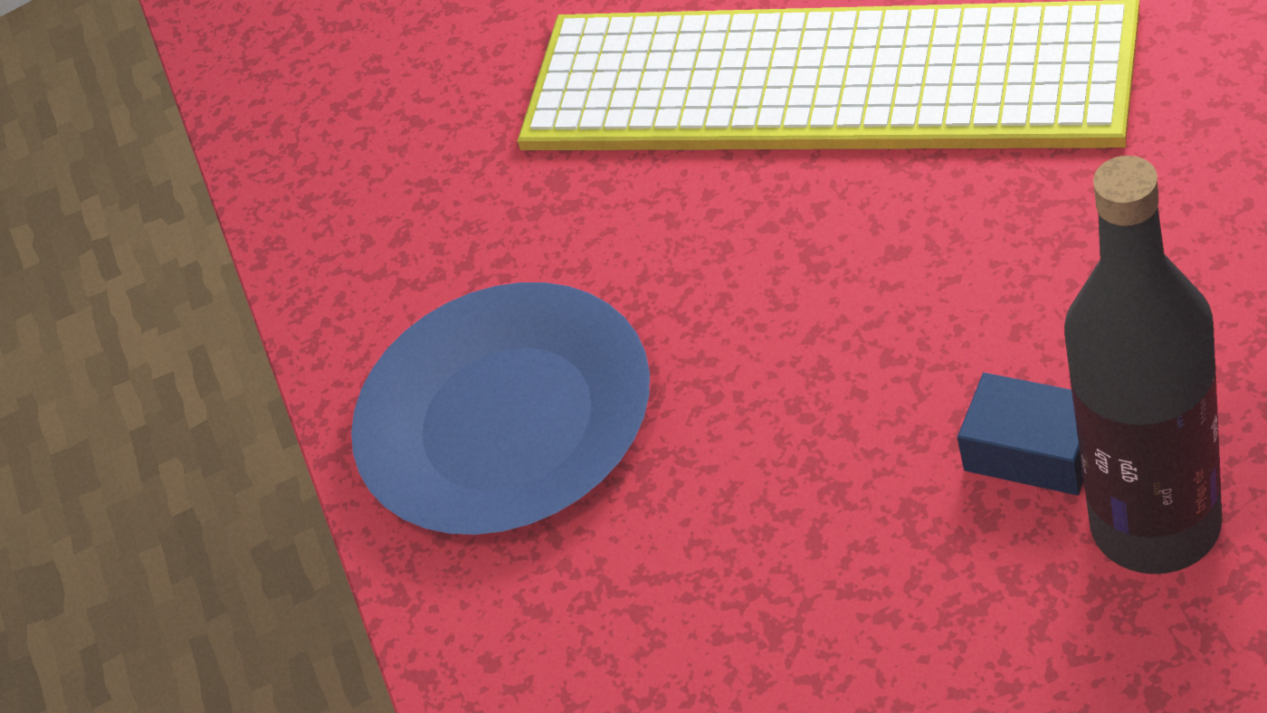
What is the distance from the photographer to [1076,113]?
1.437 meters

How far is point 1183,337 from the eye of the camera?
108.0cm

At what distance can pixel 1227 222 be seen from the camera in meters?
1.373

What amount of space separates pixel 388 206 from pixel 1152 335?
26.21 inches

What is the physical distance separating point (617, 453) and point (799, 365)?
0.135 metres

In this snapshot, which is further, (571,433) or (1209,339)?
(571,433)

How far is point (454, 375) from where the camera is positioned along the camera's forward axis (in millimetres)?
1444

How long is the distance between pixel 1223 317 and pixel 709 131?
0.388 m

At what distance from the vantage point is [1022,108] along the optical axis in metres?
1.451

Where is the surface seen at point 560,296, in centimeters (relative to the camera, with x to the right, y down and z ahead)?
(-4.9, -4.1, 144.5)

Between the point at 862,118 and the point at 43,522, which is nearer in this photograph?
the point at 862,118

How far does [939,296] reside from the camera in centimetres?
139.2

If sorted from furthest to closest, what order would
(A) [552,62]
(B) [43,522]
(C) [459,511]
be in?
1. (B) [43,522]
2. (A) [552,62]
3. (C) [459,511]

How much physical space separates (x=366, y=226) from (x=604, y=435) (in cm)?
29.3

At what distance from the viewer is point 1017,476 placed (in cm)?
128.4

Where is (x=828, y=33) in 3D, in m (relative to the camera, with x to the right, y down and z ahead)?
(0.141, -0.234, 1.544)

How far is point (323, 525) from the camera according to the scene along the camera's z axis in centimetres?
254.4

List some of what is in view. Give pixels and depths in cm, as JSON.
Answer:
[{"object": "block", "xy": [1022, 434], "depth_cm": 126.5}, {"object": "bottle", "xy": [1144, 386], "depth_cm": 109.0}]
